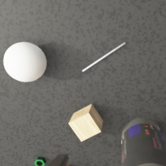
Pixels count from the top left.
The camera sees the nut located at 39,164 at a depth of 0.298 m.
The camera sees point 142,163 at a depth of 0.173 m.
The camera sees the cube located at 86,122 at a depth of 0.239 m.
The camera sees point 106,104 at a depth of 0.258 m.
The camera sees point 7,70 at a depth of 0.225 m.
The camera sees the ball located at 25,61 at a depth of 0.217 m.
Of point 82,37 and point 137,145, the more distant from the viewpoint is point 82,37.
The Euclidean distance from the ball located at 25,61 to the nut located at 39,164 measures 0.158 m.
